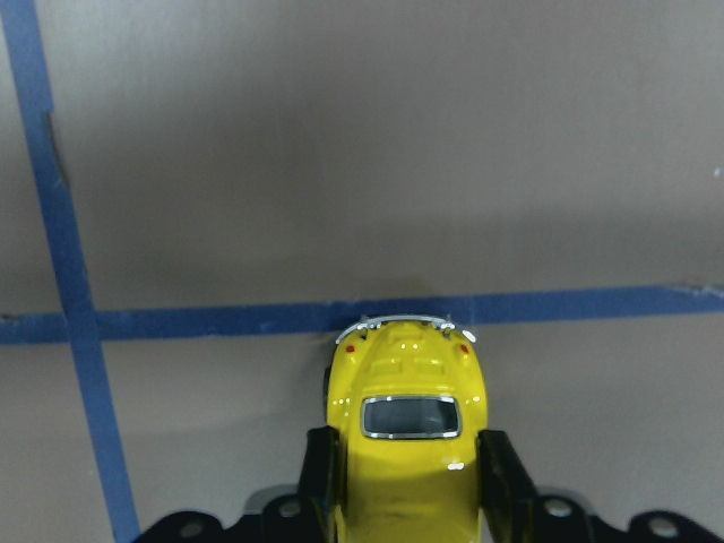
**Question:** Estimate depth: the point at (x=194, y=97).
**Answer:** About 15.3 cm

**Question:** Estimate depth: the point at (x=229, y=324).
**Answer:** About 17.3 cm

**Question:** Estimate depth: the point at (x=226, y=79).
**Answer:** About 15.1 cm

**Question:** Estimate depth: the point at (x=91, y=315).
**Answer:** About 17.3 cm

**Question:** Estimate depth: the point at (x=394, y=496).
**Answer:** About 12.9 cm

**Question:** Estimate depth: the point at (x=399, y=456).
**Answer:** About 13.1 cm

